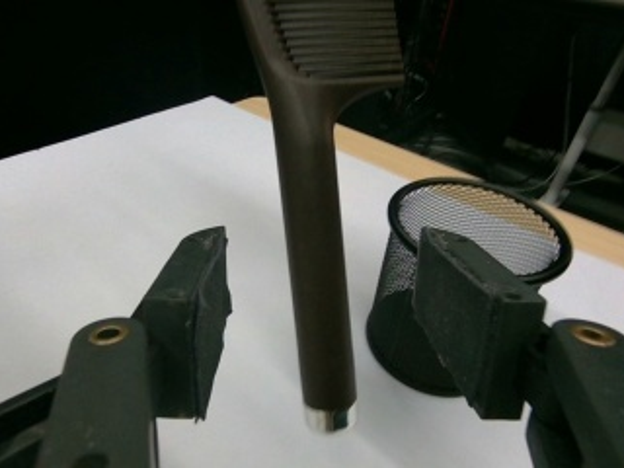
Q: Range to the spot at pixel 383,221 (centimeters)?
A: 38.7
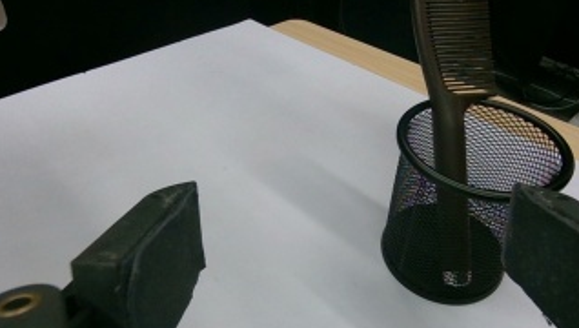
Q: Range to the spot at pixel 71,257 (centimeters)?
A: 27.5
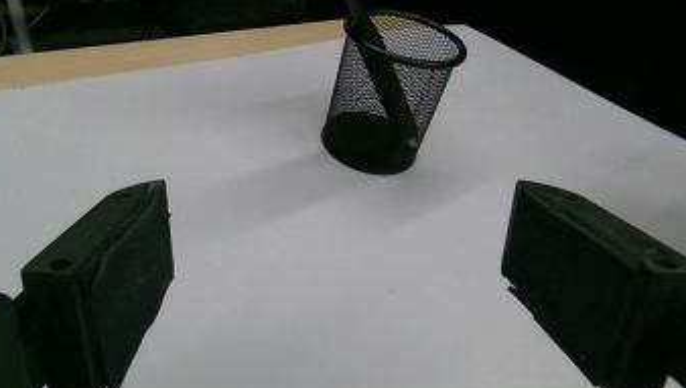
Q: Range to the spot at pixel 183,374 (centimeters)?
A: 20.3
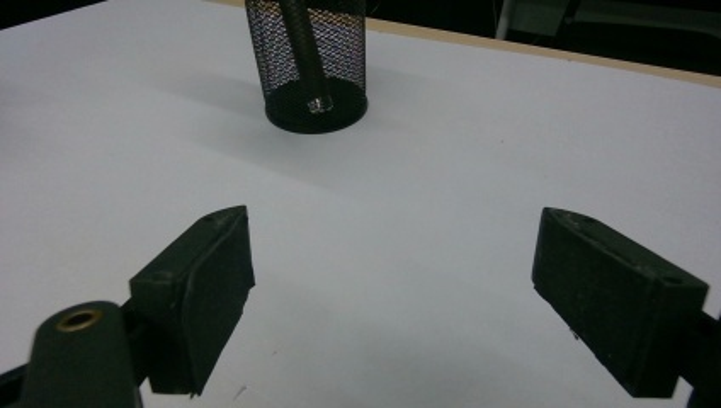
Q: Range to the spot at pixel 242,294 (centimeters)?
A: 8.9
